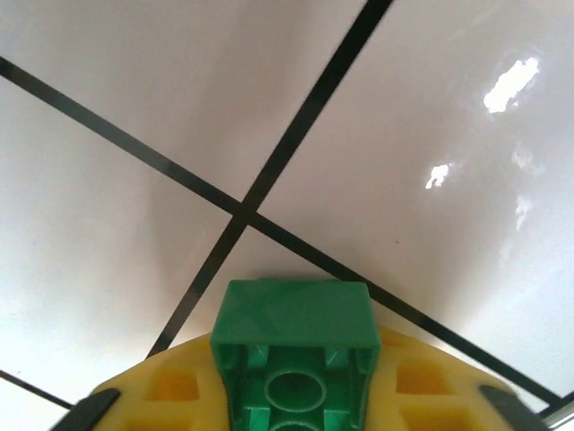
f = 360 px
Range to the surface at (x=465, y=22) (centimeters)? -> 6.1 cm.
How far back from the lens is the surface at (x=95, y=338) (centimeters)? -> 10.5 cm.
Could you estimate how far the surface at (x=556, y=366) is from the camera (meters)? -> 0.090 m.
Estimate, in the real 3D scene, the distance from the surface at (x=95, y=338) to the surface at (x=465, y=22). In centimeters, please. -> 12.1 cm.
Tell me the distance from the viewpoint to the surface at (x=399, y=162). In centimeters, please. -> 7.2 cm.
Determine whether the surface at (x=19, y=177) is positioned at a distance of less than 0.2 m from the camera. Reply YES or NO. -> YES.
